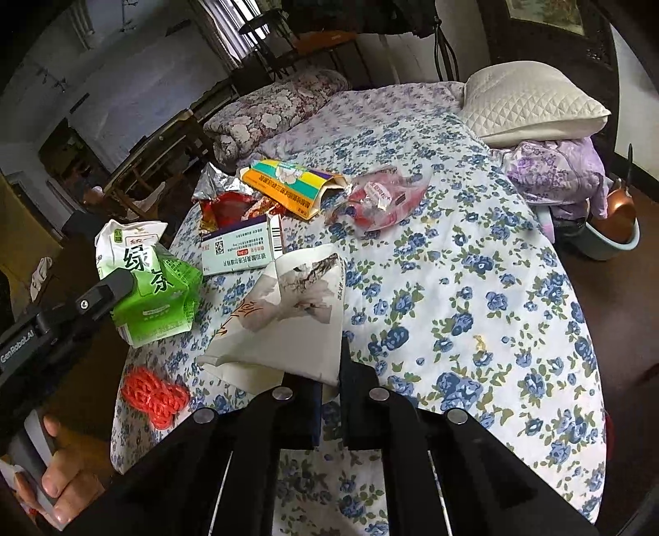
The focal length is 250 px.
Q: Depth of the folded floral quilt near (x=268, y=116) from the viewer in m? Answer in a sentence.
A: From where the picture was taken, the folded floral quilt near (x=268, y=116) is about 1.025 m away.
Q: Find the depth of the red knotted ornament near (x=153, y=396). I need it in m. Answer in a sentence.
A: The red knotted ornament near (x=153, y=396) is at a depth of 0.163 m.
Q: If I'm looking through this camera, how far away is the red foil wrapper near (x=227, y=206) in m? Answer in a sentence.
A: Relative to the camera, the red foil wrapper near (x=227, y=206) sits at a depth of 0.253 m.
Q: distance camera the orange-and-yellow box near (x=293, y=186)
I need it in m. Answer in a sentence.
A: The orange-and-yellow box near (x=293, y=186) is at a depth of 0.246 m.
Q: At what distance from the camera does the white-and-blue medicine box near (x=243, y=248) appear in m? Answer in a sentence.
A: The distance from the camera to the white-and-blue medicine box near (x=243, y=248) comes out to 0.223 m.
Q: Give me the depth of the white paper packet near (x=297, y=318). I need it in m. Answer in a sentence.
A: Measured from the camera, the white paper packet near (x=297, y=318) is 0.110 m away.
